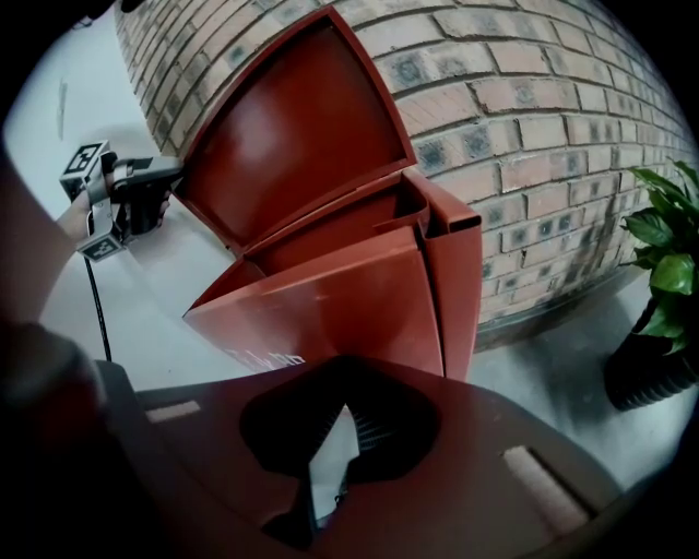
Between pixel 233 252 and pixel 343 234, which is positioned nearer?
pixel 343 234

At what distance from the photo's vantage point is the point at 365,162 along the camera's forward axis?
0.616 feet

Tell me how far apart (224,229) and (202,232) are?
7.0 centimetres

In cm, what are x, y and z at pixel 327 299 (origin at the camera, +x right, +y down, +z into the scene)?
(-1.0, 1.1, 7.1)

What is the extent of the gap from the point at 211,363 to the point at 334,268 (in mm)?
457

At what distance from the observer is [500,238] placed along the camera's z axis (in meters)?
0.24

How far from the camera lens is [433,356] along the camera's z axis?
8.4cm

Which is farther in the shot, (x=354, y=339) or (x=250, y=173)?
(x=250, y=173)

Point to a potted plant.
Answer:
(667, 252)

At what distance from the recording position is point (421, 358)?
87 mm

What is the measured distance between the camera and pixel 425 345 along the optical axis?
78 mm

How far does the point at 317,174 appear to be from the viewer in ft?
0.69

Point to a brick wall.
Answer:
[525, 119]

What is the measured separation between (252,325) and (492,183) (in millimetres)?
359

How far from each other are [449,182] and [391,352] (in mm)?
253

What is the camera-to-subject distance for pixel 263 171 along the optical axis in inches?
8.56

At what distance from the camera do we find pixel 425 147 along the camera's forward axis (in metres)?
0.18

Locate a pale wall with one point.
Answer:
(66, 87)

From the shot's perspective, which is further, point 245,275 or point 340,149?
point 245,275

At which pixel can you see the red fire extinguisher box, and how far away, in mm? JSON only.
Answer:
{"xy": [327, 285], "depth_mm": 65}

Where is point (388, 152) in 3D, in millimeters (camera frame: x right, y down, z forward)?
(47, -154, 175)
